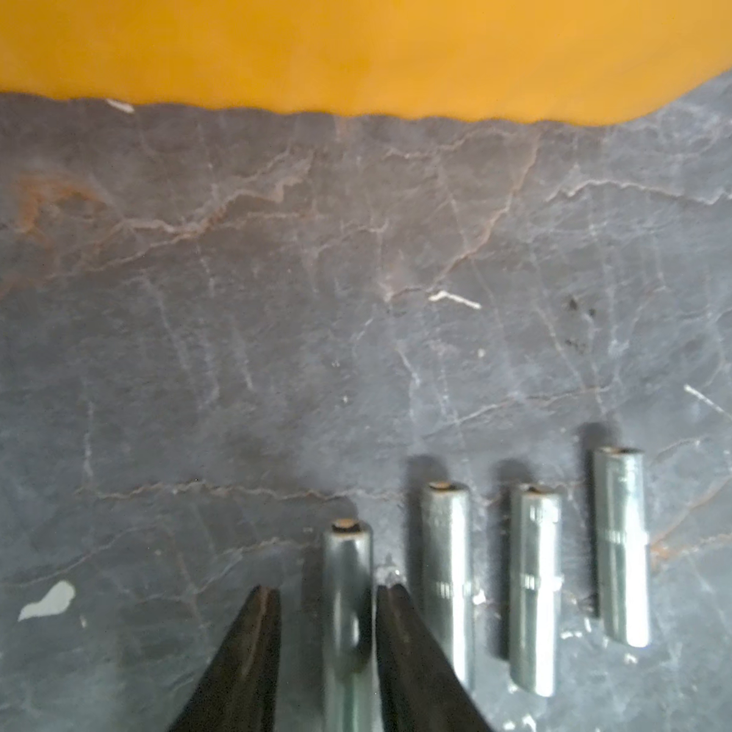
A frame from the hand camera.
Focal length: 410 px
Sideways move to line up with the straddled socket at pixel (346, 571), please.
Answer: right 0.5 cm
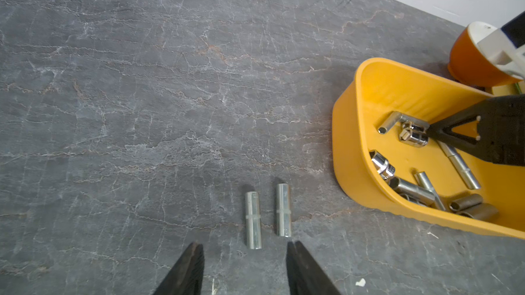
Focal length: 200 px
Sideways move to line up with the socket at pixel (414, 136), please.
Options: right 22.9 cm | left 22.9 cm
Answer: right 22.9 cm
